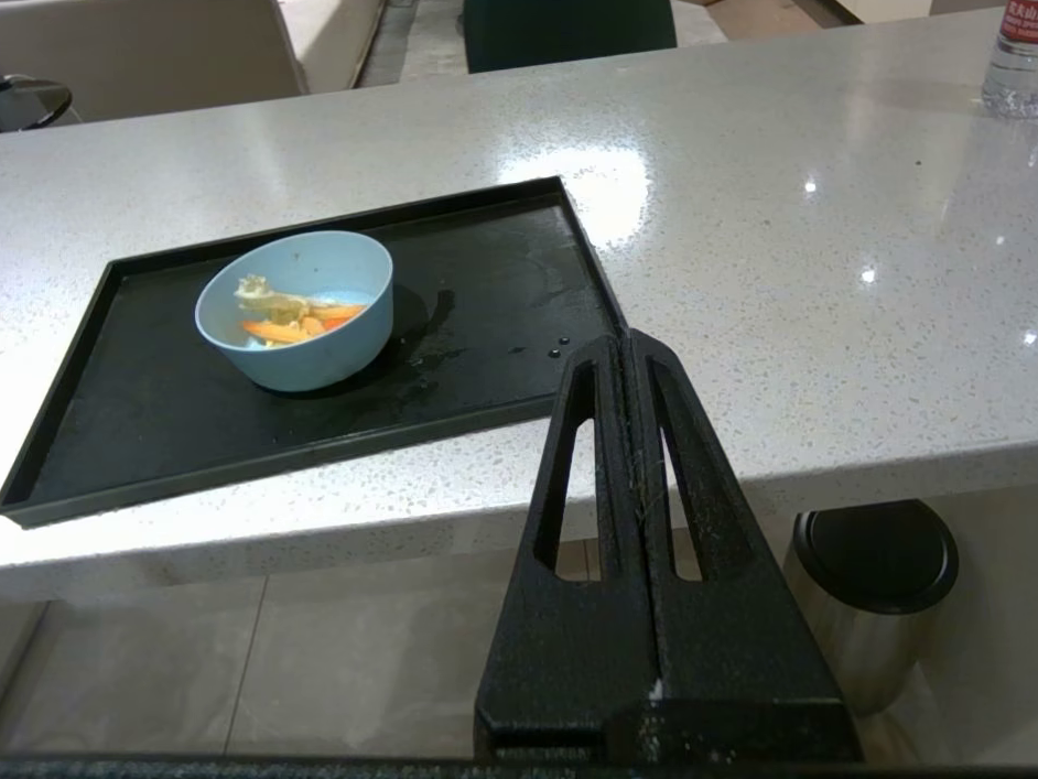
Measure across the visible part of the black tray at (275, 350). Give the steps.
Real size: about 35.2 cm
Opposite edges: (45, 400), (605, 279)
Apparent size = sqrt((605 - 45)^2 + (400 - 279)^2) = 573 px
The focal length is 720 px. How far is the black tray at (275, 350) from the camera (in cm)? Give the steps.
Distance from the camera = focal length * real size / apparent size = 720 * 35.2 / 573 = 44.2 cm
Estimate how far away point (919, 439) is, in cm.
38.3
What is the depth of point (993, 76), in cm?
62.5
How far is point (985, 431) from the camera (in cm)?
38.4
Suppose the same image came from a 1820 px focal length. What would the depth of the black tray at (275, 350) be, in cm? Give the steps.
Distance from the camera = focal length * real size / apparent size = 1820 * 35.2 / 573 = 111.8 cm
